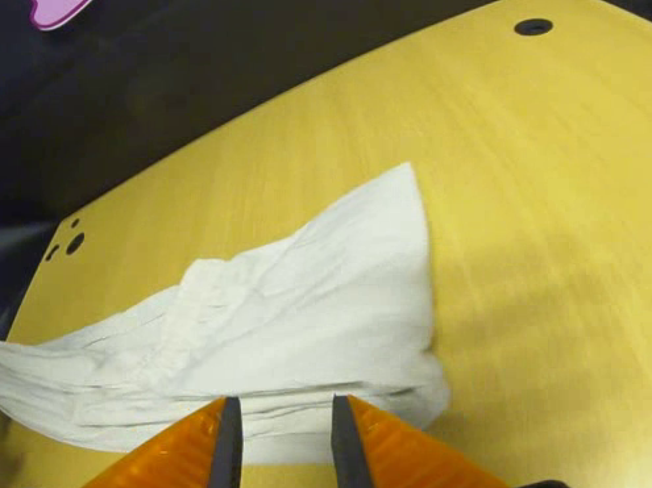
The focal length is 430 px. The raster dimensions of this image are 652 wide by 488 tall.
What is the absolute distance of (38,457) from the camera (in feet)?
1.01

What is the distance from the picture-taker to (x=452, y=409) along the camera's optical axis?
205mm

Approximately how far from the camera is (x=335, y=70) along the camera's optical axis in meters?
0.56

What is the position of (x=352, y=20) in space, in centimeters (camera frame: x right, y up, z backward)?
(4.5, 34.6, -50.4)

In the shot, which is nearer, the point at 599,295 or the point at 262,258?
the point at 599,295

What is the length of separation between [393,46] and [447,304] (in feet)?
1.48

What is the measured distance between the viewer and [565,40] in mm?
351

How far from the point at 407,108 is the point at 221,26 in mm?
294

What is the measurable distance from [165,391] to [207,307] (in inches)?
3.52

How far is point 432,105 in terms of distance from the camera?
0.39 meters

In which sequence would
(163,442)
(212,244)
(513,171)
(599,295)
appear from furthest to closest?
1. (212,244)
2. (513,171)
3. (599,295)
4. (163,442)

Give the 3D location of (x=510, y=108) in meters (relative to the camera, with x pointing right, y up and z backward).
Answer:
(0.165, 0.130, -0.327)

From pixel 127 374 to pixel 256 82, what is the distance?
475 millimetres

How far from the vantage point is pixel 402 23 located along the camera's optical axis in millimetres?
517

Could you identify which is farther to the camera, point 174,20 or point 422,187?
point 174,20

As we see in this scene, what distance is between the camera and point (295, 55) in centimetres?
54.2

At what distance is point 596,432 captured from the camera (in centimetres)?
15.6

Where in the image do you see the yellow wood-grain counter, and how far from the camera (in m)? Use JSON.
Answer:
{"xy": [618, 262], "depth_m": 0.208}
